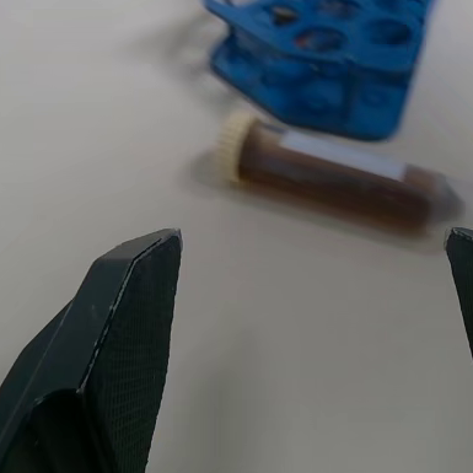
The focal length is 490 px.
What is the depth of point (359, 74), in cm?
24.8
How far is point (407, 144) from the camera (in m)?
0.26
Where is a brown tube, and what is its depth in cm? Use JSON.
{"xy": [264, 157], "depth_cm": 22.9}
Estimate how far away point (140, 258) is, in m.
0.08
